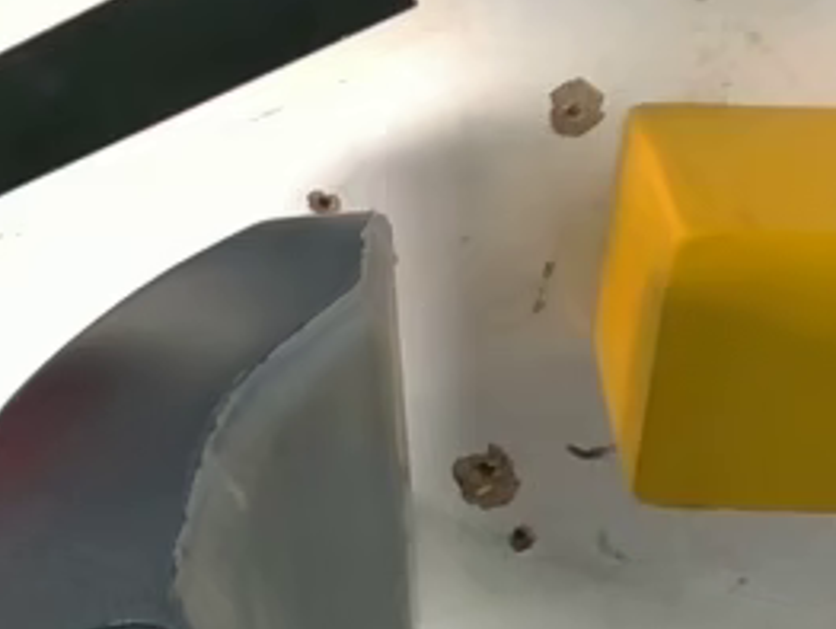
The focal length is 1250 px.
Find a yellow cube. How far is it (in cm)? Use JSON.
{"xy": [808, 288], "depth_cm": 13.7}
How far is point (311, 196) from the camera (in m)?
0.182
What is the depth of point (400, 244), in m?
0.185
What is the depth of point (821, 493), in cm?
15.0
